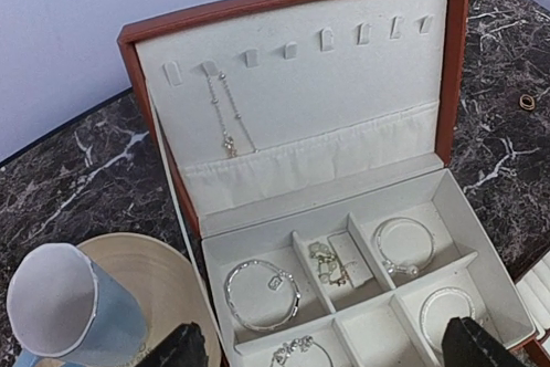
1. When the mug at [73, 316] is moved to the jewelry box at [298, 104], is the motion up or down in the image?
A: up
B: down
A
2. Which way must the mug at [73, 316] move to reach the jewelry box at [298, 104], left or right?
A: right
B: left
A
